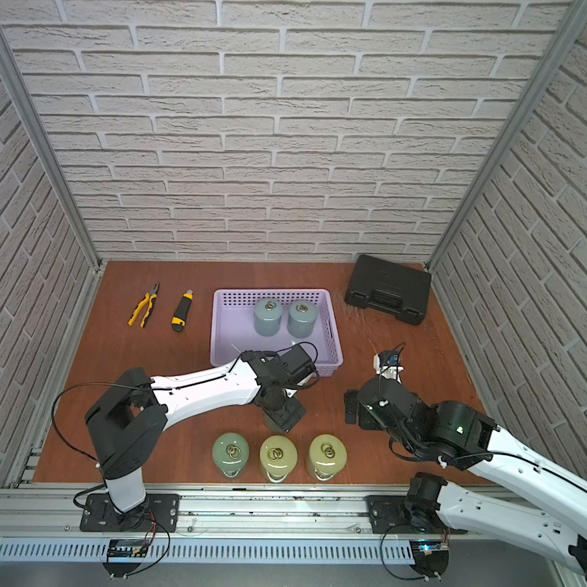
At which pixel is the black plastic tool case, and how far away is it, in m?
(403, 290), 1.086 m
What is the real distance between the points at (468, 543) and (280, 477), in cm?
40.2
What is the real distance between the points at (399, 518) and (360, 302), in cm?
56.1
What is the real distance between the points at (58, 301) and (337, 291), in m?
0.858
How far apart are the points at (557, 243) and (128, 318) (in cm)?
108.4
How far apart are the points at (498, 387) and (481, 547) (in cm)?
40.2
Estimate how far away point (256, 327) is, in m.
1.048
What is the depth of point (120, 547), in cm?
73.9
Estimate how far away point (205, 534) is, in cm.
73.6
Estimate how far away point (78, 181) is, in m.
1.027
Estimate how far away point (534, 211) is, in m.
0.833
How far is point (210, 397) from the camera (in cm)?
52.4
